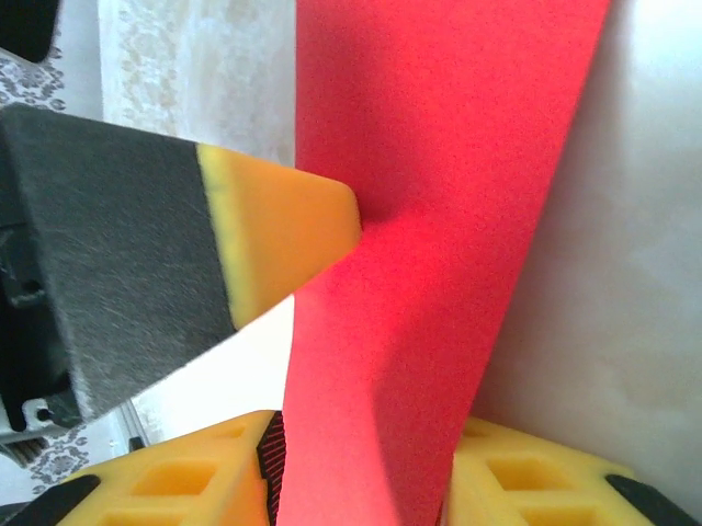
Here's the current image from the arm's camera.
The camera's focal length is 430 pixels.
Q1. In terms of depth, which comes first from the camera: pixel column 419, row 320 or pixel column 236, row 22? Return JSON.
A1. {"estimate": "pixel column 419, row 320"}

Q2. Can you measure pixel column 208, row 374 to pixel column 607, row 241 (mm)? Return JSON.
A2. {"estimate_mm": 224}

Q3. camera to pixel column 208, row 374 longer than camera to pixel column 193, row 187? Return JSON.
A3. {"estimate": true}

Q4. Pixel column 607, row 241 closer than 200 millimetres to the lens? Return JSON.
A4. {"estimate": true}

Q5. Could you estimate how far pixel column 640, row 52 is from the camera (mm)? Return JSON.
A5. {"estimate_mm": 64}

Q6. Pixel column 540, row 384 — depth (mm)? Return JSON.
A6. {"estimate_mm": 81}

